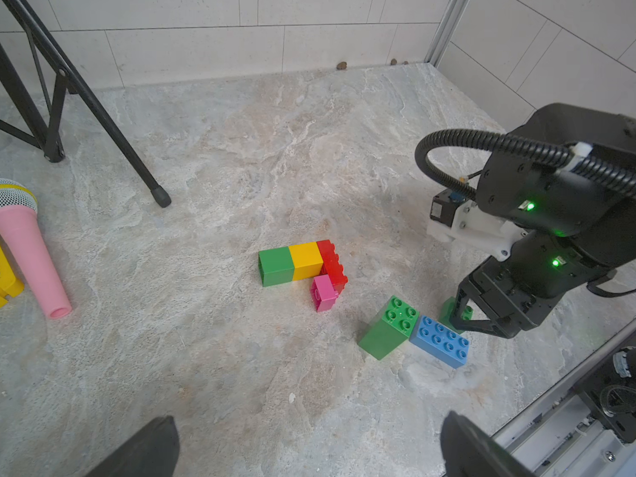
Using the camera axes x forward, y left, z up, what are the x, y, z coordinates of the pink microphone in inches?
(12.2, 13.2, 2.7)
